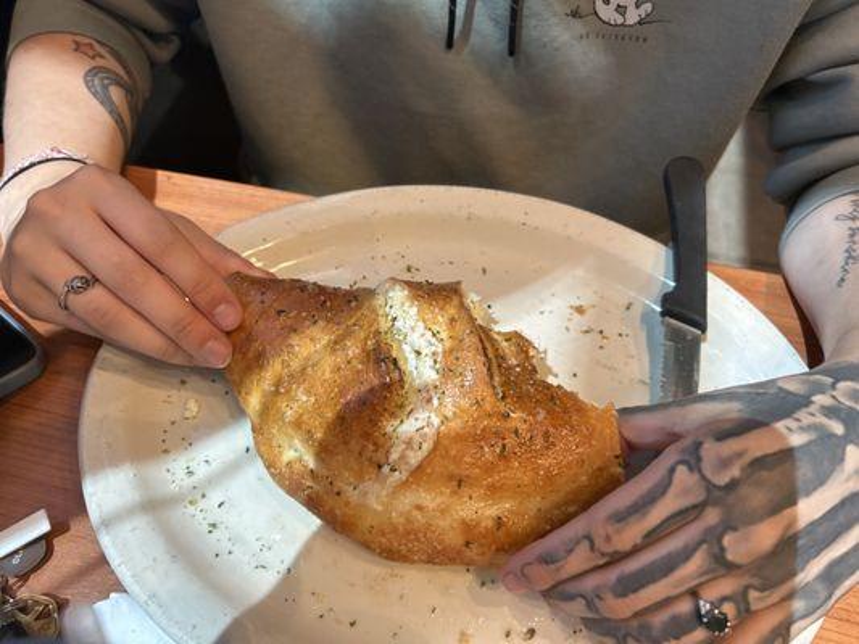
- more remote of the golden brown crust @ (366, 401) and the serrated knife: The serrated knife.
